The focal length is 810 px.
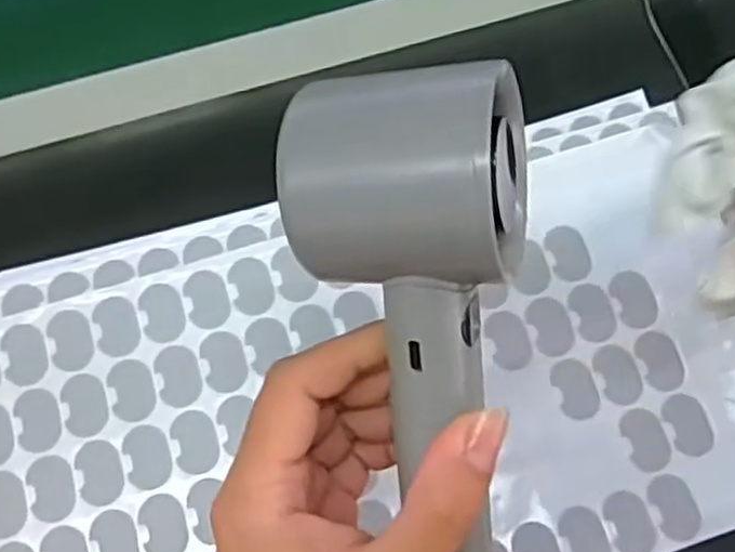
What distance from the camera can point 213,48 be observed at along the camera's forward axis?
1.389 ft

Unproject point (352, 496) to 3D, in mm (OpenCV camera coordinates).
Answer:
(-5, 73, 265)

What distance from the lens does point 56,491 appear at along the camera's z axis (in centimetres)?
36.2

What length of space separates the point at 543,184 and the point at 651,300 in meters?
0.080

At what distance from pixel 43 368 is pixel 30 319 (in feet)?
0.082

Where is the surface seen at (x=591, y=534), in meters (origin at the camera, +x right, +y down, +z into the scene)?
(0.100, 0.115, 0.357)

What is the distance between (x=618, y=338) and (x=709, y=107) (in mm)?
149

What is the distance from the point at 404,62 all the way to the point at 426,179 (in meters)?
0.258

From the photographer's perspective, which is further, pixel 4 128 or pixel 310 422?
pixel 4 128

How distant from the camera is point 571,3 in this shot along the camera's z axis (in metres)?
0.449

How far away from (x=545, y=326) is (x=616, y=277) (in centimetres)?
4.5

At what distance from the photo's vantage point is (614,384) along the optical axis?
38.4 centimetres

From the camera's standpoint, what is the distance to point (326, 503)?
252mm

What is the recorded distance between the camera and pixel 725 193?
26.2cm

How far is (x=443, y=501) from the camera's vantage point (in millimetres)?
202

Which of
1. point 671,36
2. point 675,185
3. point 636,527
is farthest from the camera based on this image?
point 671,36

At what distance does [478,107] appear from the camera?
18.5 cm

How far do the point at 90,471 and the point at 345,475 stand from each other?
158 millimetres

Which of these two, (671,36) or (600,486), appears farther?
(671,36)

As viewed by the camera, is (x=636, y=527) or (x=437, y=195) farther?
(x=636, y=527)

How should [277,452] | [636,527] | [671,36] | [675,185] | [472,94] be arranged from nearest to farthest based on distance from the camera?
[472,94] < [277,452] < [675,185] < [636,527] < [671,36]

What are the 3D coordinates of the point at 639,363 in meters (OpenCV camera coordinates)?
(0.131, 0.042, 0.388)

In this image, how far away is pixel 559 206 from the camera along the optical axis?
0.414 meters
